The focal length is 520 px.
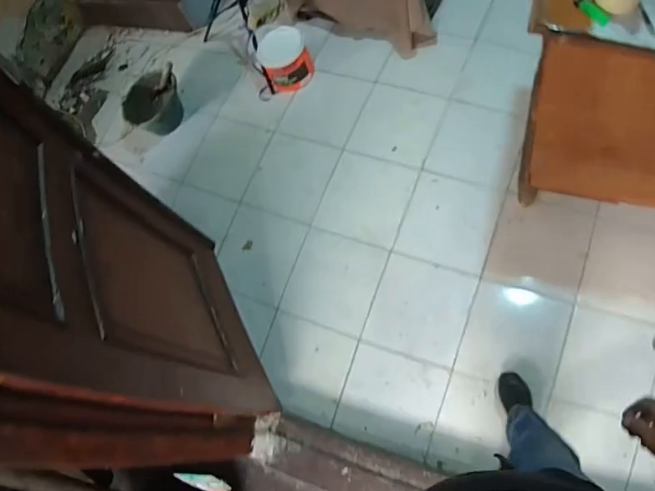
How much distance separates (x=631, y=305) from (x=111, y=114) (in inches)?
90.31

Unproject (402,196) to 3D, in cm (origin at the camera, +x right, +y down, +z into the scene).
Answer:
(25.2, -16.4, 172.6)

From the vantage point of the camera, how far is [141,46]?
245.1 cm

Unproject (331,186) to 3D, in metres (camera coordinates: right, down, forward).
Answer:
(0.013, -0.213, 1.870)

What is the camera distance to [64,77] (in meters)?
2.525

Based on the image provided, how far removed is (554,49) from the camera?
82.6 centimetres

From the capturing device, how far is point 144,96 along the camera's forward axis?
217.9cm

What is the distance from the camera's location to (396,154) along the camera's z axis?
178.5 centimetres

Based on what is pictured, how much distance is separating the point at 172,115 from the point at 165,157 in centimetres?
18.9

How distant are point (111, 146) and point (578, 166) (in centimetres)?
198.7

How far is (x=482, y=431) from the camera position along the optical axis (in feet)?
4.588

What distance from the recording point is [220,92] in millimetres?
2161

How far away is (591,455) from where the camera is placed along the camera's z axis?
1253 millimetres

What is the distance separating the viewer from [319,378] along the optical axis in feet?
5.273

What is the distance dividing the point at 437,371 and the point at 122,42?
7.683 ft

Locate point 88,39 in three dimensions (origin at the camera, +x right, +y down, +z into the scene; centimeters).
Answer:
(-145.2, -109.0, 255.3)

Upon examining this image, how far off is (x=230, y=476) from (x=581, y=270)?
1227mm
